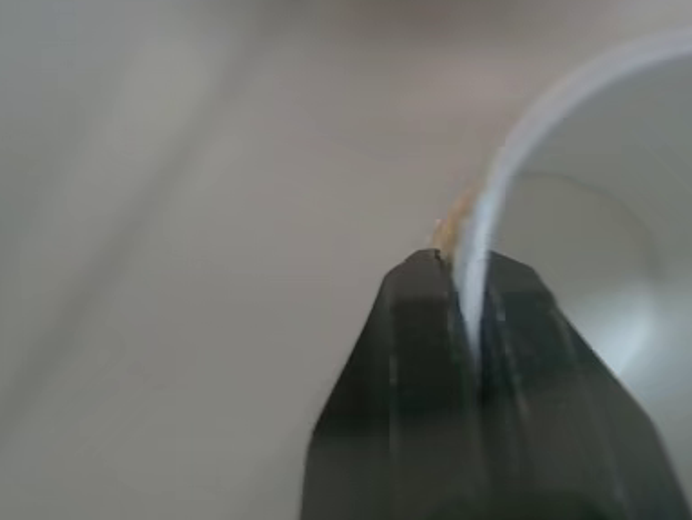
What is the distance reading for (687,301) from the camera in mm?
137

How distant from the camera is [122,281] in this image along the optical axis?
0.162m

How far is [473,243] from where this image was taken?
78 millimetres

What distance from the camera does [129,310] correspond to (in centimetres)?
16.3

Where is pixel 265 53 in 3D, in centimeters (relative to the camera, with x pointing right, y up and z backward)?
(-1.8, 4.7, -16.0)

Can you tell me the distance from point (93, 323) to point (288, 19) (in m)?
0.081

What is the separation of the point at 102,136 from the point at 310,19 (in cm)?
5.4

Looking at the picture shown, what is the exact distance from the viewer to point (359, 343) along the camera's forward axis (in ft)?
0.233

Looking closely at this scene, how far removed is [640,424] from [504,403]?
0.48 inches

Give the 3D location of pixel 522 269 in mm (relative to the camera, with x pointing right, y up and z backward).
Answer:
(20, -1, -79)

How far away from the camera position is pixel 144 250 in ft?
0.532

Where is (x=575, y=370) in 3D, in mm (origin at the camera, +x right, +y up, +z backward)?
(21, -10, -66)

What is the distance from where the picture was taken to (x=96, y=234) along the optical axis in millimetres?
161

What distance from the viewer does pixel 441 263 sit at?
0.080 m

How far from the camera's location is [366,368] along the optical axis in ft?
0.222

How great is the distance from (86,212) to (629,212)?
11.6cm
